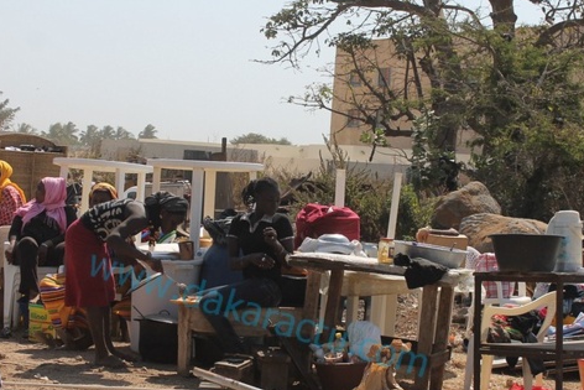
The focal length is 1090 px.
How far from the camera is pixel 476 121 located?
2029cm

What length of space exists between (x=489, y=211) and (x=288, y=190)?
3.33 metres

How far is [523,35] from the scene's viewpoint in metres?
23.6

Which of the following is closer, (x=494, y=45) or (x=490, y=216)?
(x=490, y=216)

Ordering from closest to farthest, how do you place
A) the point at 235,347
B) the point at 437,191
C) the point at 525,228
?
1. the point at 235,347
2. the point at 525,228
3. the point at 437,191

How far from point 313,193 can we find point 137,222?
971 cm

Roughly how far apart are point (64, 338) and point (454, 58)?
1353 cm

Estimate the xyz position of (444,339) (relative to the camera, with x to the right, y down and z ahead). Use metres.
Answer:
(1.06, 1.00, 7.57)

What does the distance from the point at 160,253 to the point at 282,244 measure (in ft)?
4.84

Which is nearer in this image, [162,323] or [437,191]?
[162,323]

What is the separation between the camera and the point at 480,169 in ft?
61.6

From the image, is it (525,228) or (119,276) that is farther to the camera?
(525,228)

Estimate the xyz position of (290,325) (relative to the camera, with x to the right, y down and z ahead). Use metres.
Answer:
(-0.01, 0.92, 7.73)

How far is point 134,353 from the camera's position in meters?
8.41

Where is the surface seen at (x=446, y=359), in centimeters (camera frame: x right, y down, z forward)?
(106, 113, 752)

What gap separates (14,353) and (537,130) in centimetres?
1139

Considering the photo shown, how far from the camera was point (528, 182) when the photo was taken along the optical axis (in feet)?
58.3

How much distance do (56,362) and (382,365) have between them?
2758 mm

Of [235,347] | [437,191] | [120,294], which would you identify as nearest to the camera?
[235,347]

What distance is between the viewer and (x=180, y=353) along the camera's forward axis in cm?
766

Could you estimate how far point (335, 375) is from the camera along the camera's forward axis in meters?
7.12

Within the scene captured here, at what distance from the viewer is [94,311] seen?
789 centimetres

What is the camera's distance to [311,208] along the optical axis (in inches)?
347
